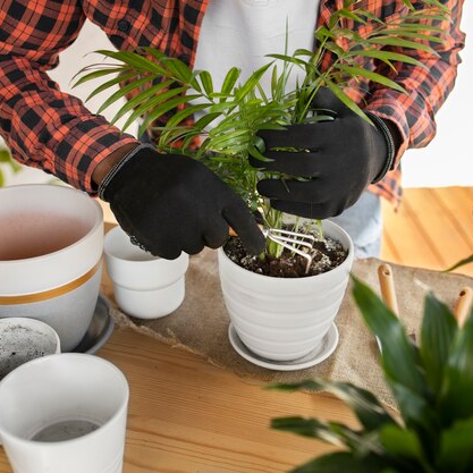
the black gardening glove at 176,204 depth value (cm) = 113.1
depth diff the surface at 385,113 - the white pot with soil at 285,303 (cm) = 19.3
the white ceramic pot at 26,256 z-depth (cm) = 122.7
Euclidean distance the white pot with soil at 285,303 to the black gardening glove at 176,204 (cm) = 17.0
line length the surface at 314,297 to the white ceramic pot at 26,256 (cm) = 37.5
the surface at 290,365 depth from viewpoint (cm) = 116.2
